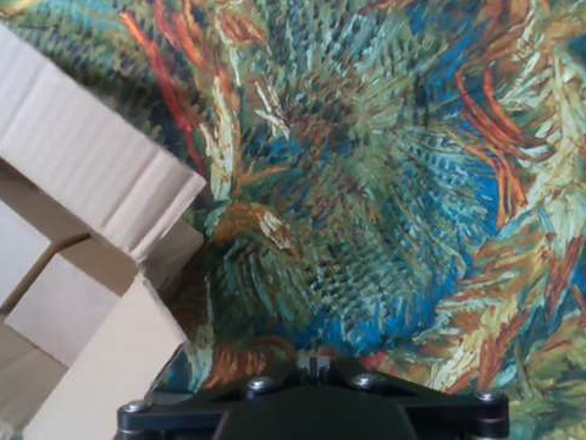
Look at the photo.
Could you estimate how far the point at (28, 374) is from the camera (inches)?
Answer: Somewhere near 13.1 inches.
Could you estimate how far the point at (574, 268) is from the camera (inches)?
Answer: Estimated at 16.0 inches.
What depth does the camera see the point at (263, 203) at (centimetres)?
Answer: Looks like 41.4 centimetres.
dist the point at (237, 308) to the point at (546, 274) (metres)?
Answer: It comes to 0.234 metres.
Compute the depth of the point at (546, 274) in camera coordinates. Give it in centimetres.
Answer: 40.8 centimetres.
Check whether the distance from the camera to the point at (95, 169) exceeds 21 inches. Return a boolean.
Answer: False
